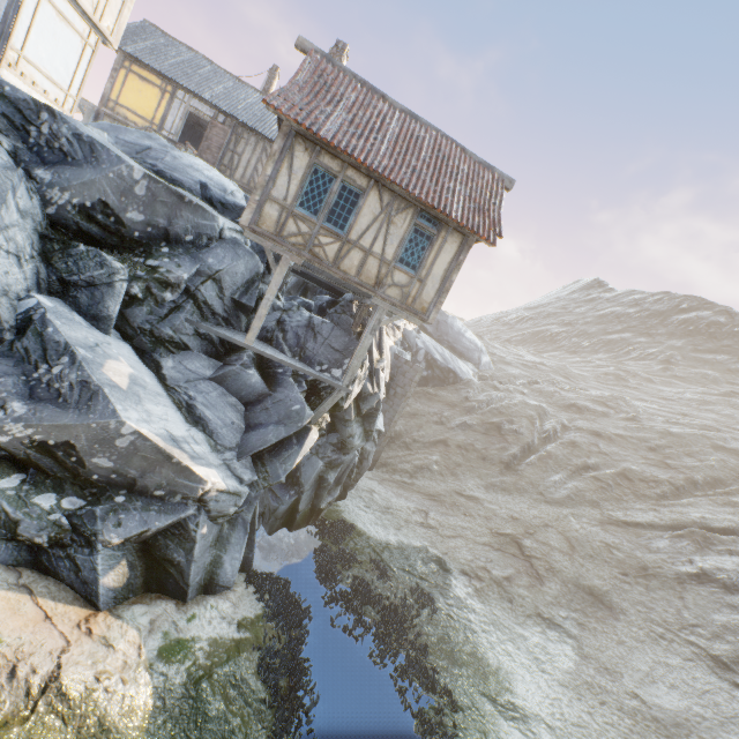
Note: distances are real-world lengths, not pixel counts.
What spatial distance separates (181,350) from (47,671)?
24.1 feet

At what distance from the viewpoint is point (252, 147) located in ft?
67.4

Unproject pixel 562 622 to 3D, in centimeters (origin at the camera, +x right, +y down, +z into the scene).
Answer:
(800, 1048, 1528)

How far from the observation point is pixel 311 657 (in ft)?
33.6

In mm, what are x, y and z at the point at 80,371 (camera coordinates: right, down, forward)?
(-5614, 34, 7172)

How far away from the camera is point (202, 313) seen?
36.7 ft

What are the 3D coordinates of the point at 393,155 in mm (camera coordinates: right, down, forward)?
(703, -6358, 10969)

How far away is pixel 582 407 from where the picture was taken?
1565 inches

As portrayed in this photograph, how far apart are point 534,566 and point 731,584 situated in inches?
364

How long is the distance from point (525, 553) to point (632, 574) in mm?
5292

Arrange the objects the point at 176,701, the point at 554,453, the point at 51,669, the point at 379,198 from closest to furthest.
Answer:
the point at 51,669, the point at 176,701, the point at 379,198, the point at 554,453

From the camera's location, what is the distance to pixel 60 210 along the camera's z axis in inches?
318

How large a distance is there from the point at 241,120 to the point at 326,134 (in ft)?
43.1

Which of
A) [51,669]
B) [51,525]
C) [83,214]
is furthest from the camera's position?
[83,214]

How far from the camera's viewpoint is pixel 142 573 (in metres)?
8.88

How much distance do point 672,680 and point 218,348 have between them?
19.9m

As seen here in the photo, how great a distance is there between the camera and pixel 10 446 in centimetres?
705

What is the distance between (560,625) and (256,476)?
552 inches

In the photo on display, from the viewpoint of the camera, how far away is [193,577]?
9516mm

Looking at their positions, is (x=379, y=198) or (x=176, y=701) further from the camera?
(x=379, y=198)

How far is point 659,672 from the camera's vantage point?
535 inches

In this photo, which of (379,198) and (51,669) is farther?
(379,198)

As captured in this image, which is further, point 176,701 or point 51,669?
point 176,701
